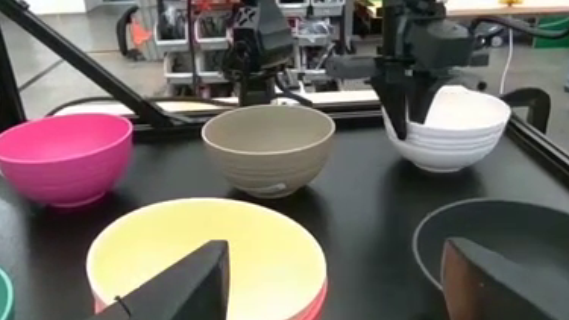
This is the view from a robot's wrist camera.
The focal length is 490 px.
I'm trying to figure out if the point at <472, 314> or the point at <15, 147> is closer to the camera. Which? The point at <472, 314>.
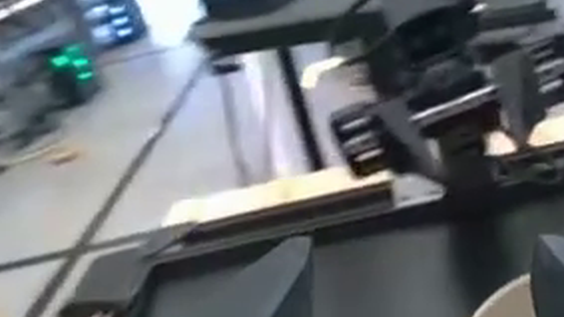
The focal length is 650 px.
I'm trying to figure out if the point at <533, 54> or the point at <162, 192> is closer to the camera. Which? The point at <533, 54>.
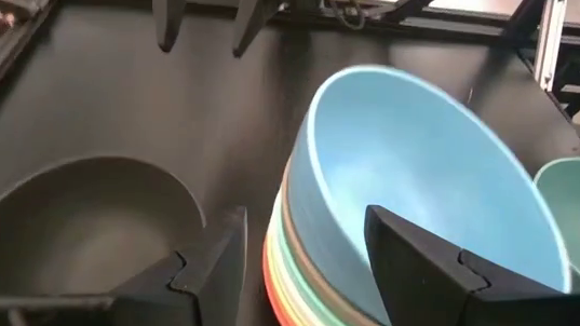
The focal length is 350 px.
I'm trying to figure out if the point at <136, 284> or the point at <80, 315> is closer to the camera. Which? The point at <80, 315>.
